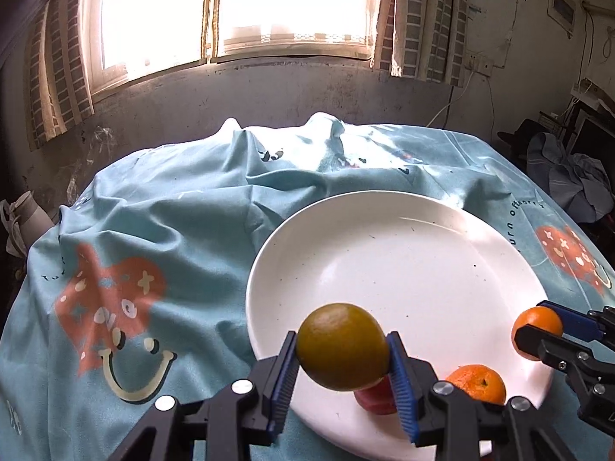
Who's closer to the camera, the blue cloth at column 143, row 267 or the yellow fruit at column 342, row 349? the yellow fruit
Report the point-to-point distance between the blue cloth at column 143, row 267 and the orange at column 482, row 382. roughly 27.0 centimeters
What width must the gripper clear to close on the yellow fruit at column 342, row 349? roughly 3.8 centimeters
